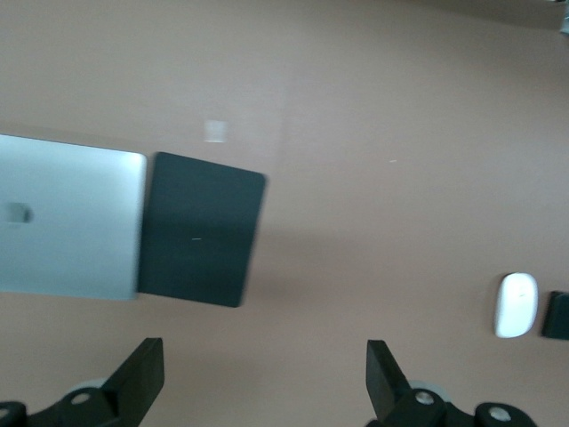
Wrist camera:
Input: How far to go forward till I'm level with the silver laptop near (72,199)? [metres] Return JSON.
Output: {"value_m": 0.304}
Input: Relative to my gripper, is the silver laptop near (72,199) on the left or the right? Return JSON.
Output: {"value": "left"}
